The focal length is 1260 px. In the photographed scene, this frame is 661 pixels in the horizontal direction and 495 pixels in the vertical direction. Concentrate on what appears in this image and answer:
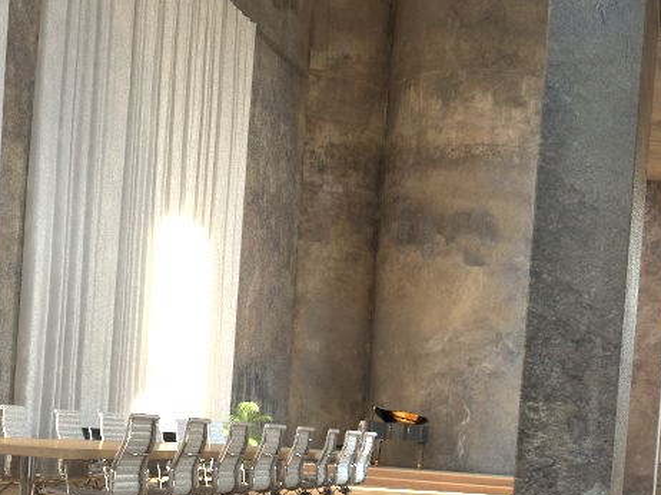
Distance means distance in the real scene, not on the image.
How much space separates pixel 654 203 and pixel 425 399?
14.6 meters

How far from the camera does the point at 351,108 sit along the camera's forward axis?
1169 inches

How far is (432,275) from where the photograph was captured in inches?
1094

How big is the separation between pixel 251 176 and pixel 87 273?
24.9ft

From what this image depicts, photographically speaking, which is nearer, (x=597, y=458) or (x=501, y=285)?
(x=597, y=458)

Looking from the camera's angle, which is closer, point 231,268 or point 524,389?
point 524,389

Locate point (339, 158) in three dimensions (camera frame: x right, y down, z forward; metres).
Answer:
(0.24, -1.95, 29.42)

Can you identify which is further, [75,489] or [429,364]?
[429,364]

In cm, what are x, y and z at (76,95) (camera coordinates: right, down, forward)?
(-351, -204, 1859)

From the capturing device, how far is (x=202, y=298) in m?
23.0

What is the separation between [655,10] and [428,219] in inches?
845

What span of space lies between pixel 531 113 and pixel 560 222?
73.7 feet

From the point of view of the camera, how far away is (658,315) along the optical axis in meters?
13.1

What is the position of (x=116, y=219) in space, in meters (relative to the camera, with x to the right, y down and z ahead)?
(-3.22, -0.37, 19.81)

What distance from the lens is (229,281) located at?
24386mm

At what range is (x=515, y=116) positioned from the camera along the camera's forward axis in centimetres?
2783

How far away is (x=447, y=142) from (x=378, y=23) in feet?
12.6

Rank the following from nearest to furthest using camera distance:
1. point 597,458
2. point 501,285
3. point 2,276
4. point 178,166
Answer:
point 597,458
point 2,276
point 178,166
point 501,285

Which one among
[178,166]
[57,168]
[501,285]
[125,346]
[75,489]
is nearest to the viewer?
[75,489]

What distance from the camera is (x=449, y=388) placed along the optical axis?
89.1 ft

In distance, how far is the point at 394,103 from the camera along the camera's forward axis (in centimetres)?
2972

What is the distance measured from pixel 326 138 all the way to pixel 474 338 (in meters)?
5.75

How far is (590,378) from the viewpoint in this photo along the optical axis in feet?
18.6
